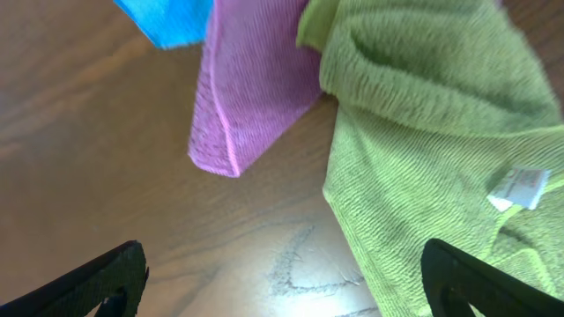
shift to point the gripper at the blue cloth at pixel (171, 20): left by 8.4cm, up by 7.6cm
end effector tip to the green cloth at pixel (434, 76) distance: 12.0cm
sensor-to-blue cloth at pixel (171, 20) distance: 21.8cm
